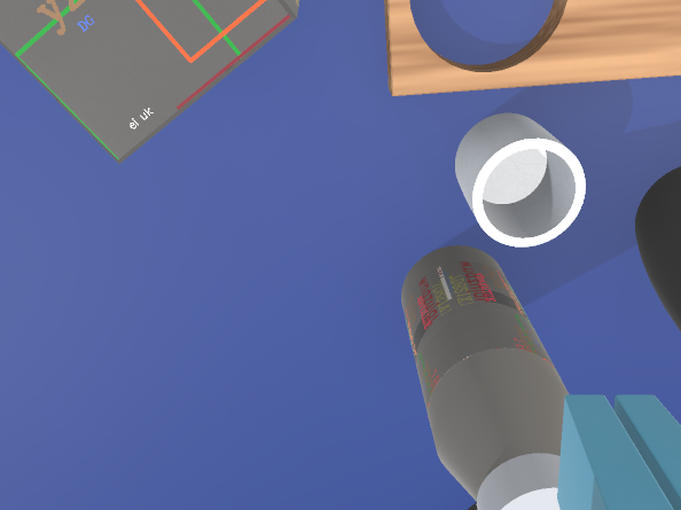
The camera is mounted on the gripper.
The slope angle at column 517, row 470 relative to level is 90°.
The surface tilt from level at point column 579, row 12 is 0°.
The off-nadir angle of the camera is 25°.
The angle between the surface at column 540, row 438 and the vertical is 20°.
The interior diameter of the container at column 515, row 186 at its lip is 3.2 cm.
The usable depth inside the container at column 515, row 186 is 3.2 cm.
